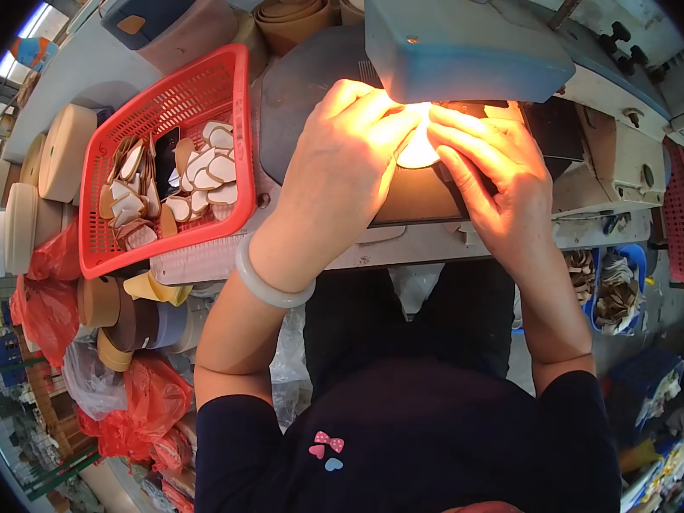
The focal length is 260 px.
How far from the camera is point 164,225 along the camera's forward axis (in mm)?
398

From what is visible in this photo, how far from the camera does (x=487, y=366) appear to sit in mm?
377

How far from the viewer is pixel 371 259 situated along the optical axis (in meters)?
0.384

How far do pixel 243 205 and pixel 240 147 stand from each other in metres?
0.070

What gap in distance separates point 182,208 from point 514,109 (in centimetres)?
48.7

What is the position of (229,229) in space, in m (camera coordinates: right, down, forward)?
(-0.121, -0.030, 0.266)

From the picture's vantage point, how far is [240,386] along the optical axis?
24.1 cm

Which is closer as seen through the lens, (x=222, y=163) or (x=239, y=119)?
(x=239, y=119)

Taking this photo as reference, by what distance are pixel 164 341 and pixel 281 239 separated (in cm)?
79.7

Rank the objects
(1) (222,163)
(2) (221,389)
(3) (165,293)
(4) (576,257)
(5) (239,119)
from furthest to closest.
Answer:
(4) (576,257) → (3) (165,293) → (1) (222,163) → (5) (239,119) → (2) (221,389)

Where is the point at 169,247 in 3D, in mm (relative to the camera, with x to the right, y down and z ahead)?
(-214, -13, 277)

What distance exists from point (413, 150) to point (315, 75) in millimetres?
122

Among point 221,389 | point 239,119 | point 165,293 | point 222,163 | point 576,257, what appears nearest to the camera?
point 221,389

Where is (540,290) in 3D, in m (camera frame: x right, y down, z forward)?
(0.167, 0.027, 0.175)

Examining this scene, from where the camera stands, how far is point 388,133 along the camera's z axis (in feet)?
0.493

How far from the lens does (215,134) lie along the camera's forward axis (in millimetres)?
378

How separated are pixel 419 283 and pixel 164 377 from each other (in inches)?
42.32

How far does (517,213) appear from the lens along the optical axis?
148 mm

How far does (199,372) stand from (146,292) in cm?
48.2

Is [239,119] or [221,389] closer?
[221,389]

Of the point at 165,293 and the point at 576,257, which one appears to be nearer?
the point at 165,293

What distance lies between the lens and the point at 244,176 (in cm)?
26.9

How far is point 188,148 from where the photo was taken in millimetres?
389
